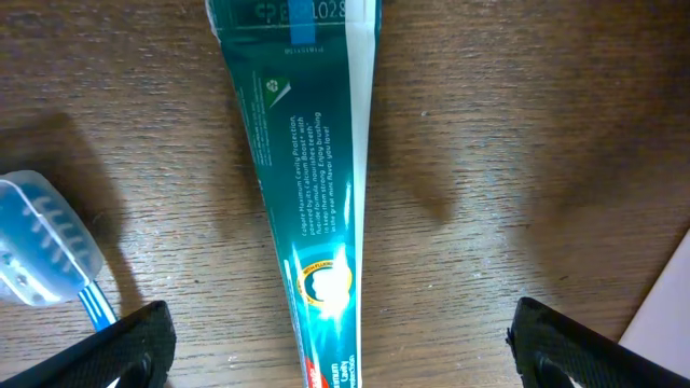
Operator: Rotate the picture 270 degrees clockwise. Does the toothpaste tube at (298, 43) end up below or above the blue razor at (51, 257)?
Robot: Above
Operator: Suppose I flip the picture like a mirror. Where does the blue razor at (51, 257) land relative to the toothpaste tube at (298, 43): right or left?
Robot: Right
